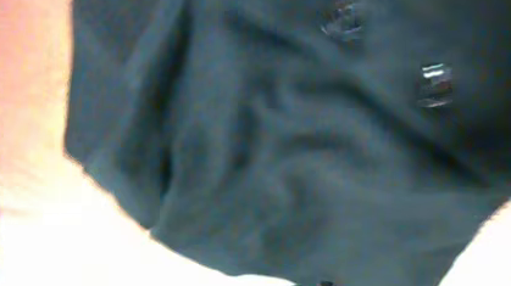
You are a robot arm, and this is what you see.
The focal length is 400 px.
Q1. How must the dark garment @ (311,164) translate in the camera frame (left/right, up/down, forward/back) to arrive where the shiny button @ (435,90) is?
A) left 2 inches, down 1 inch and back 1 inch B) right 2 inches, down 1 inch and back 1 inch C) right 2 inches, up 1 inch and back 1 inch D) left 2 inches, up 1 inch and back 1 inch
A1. C) right 2 inches, up 1 inch and back 1 inch

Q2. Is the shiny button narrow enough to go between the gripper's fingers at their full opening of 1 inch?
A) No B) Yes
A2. B) Yes

